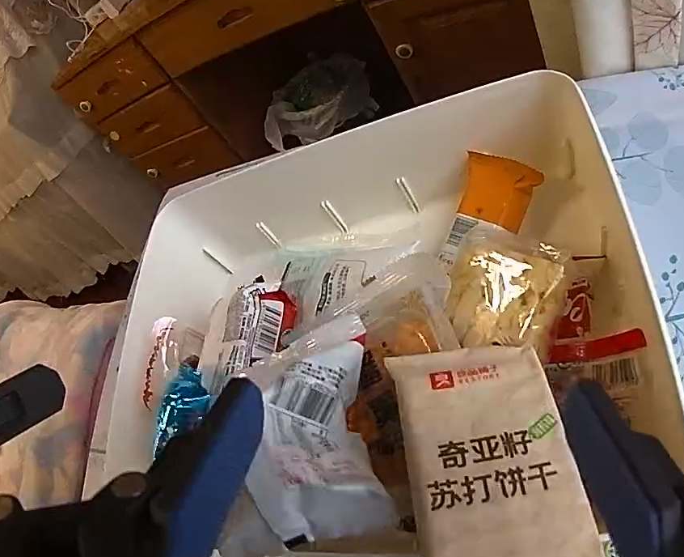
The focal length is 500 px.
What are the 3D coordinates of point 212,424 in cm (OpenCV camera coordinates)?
(-2.9, 3.2, 10.3)

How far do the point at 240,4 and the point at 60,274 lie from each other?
1387 mm

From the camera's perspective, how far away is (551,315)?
0.229 meters

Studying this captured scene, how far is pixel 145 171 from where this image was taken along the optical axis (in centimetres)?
136.6

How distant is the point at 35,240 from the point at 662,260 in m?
1.871

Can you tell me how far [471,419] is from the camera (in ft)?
0.586

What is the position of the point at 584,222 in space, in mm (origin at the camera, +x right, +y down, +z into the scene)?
(154, -35, 288)

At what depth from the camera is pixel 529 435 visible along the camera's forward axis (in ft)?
0.542

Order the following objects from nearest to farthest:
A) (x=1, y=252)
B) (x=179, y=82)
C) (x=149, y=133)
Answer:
1. (x=179, y=82)
2. (x=149, y=133)
3. (x=1, y=252)

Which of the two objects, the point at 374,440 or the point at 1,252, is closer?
the point at 374,440

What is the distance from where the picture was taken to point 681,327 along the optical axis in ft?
0.760

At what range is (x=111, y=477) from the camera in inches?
10.79

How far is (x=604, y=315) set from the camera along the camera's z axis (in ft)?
0.810

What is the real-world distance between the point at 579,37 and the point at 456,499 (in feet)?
1.144

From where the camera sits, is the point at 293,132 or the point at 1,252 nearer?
the point at 293,132

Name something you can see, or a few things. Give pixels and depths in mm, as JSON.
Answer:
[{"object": "beige cracker packet", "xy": [505, 513], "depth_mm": 151}]

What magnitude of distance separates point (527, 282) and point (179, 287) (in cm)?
26.3

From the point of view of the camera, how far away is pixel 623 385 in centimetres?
20.6
